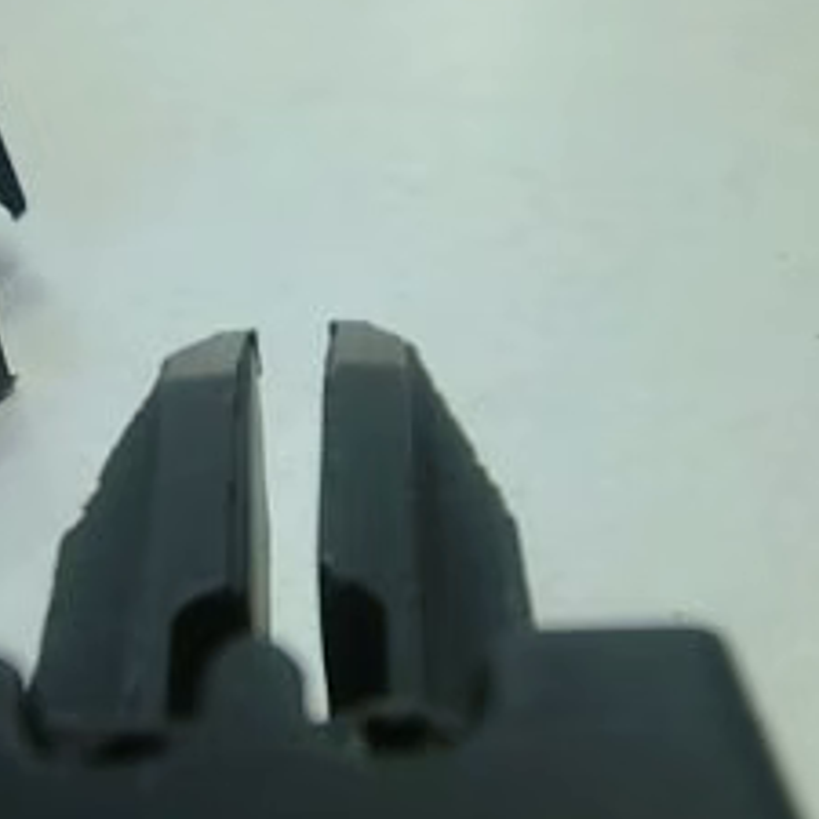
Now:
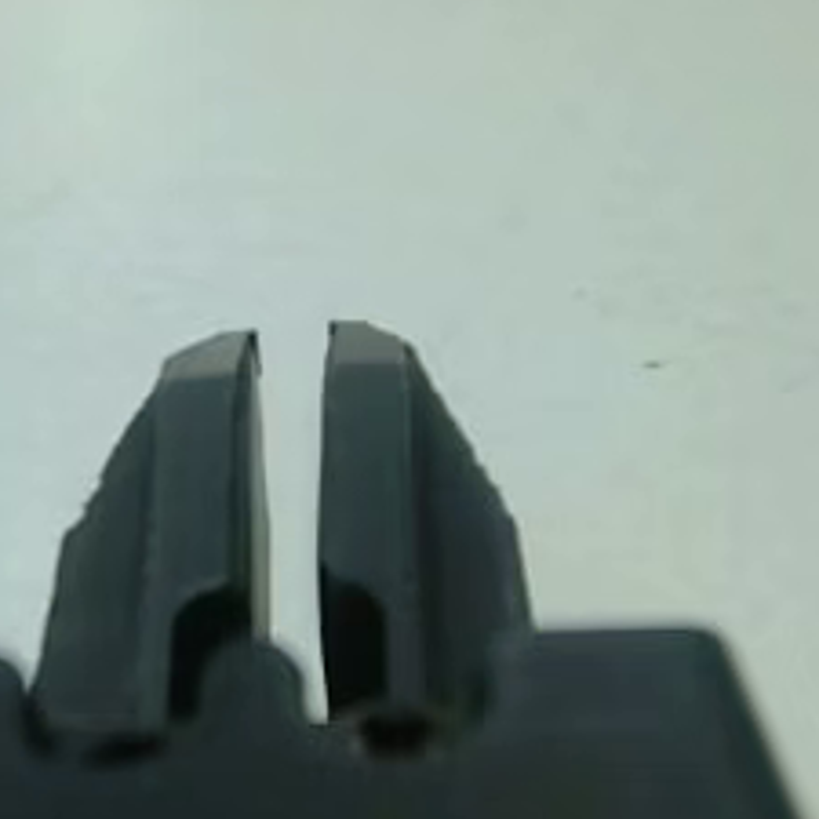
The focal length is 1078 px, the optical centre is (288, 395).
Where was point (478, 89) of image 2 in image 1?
[770, 40]
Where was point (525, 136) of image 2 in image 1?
[800, 94]
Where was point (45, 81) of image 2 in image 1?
out of view
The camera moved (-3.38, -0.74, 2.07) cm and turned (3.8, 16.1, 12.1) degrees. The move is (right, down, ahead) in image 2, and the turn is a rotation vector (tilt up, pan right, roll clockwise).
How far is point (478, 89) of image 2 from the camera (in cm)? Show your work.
Same point in image 1: (770, 40)
Lens distortion: small
With the camera's turn undone = (770, 40) rotated by (-3.8, -16.1, -12.1) degrees = (367, 85)
Disparity in x = 367 - 478 = -111 px
Pixels from centre = 367 - 288 = 79 px
Depth = (focal length · move right - pixels from centre · move ahead) / disparity = (1078 · (-3.38) - 79 · 2.07) / (-111) = (-3643.64 - 163.53) / (-111) = -3807.17 / (-111) = 34.3 cm
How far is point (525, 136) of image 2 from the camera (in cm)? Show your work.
Same point in image 1: (800, 94)
Lens distortion: small
With the camera's turn undone = (800, 94) rotated by (-3.8, -16.1, -12.1) degrees = (403, 129)
Disparity in x = 403 - 525 = -122 px
Pixels from centre = 403 - 288 = 115 px
Depth = (focal length · move right - pixels from centre · move ahead) / disparity = (1078 · (-3.38) - 115 · 2.07) / (-122) = (-3643.64 - 238.05) / (-122) = -3881.69 / (-122) = 31.8 cm
